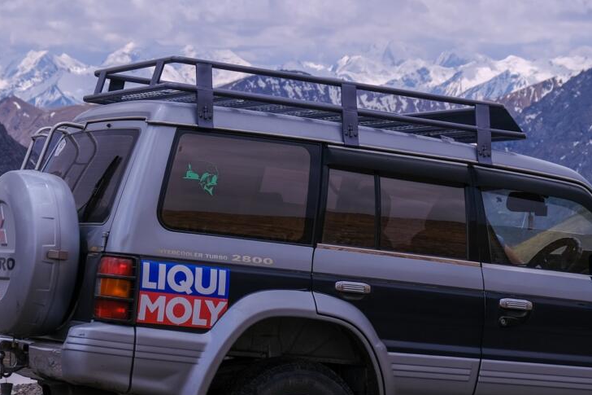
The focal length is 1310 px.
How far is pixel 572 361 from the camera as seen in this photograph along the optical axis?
29.6 feet

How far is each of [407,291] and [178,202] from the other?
163cm

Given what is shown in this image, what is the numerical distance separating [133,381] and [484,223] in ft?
8.91

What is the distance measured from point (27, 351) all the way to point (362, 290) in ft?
7.13

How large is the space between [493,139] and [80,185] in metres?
3.01

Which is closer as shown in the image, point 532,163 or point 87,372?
point 87,372

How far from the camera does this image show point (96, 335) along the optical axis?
7.74m

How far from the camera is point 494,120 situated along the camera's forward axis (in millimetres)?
9364

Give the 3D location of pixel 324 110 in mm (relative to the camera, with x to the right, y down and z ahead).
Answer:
(185, -574, 8668)

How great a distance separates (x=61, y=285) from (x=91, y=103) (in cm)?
189

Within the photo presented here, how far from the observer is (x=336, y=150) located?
8.63 m

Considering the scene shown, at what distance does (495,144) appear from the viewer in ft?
33.2

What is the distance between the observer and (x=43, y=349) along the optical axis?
26.2 ft

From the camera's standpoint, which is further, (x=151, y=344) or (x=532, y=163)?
(x=532, y=163)

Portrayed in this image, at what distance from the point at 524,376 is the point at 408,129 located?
193cm

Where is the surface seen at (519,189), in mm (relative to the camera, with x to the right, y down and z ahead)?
(1567, -56, 9210)

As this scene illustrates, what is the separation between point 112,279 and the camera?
784 centimetres

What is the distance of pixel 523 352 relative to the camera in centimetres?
887

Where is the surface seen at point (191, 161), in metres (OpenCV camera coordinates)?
(-0.66, -0.22, 8.22)

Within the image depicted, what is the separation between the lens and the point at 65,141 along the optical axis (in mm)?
9038
